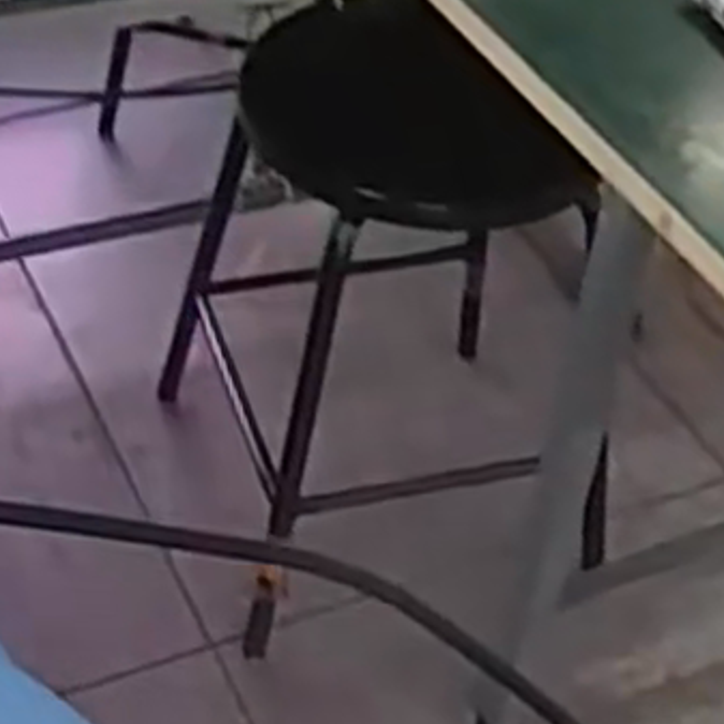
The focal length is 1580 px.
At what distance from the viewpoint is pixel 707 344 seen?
165.5cm

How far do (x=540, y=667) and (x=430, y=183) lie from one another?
1.707 ft

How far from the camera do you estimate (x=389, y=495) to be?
4.684ft

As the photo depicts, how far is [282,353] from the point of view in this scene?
171.5cm

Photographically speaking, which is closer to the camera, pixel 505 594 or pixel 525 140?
pixel 525 140

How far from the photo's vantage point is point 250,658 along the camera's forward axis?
145.1 cm

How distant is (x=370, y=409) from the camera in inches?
70.56

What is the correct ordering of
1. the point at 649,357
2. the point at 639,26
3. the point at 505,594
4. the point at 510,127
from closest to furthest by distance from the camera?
1. the point at 639,26
2. the point at 510,127
3. the point at 505,594
4. the point at 649,357

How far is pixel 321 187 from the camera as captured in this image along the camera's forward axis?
3.946 feet

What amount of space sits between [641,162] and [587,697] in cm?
73.3

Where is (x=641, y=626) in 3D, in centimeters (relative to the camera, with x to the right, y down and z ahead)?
(27.8, 26.3, 158.3)

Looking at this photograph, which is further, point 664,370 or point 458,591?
point 664,370

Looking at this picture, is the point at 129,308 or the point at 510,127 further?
the point at 129,308

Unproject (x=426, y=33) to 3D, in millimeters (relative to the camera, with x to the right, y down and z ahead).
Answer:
(41, -211, 1013)

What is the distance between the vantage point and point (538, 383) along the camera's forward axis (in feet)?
5.621

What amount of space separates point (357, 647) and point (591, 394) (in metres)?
0.428

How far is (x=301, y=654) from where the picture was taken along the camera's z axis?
1453mm

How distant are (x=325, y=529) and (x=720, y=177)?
0.708 metres

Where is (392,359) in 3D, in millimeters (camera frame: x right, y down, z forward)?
(34, -3, 1763)

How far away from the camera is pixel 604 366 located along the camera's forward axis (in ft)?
5.546

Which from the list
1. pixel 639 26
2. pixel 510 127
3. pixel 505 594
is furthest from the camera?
pixel 505 594

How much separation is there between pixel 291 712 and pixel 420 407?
1.494 ft

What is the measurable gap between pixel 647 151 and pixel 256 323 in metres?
0.906
